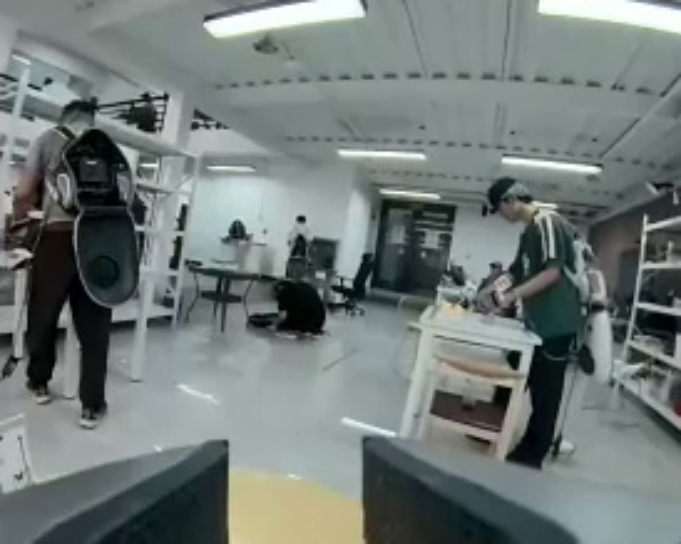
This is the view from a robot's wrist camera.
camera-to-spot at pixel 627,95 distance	2.91 meters
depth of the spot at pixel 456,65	3.14 meters
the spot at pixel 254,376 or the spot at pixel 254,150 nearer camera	the spot at pixel 254,376
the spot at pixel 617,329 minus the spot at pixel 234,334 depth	0.92 meters
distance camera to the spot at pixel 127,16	2.31 meters
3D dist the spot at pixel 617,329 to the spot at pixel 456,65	4.20 meters
